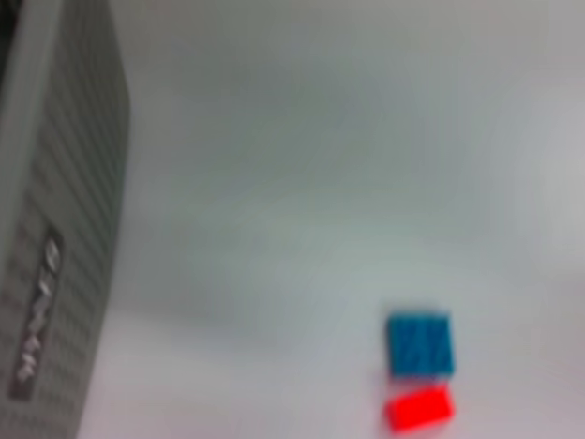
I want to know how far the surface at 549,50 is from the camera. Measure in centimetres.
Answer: The surface at 549,50 sits about 38 cm away.
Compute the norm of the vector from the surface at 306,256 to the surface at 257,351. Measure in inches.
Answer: Just about 2 in.
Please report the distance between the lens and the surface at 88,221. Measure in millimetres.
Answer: 239 mm or so.
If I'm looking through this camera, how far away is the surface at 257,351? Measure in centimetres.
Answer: Close to 30 cm.
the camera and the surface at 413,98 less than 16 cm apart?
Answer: no
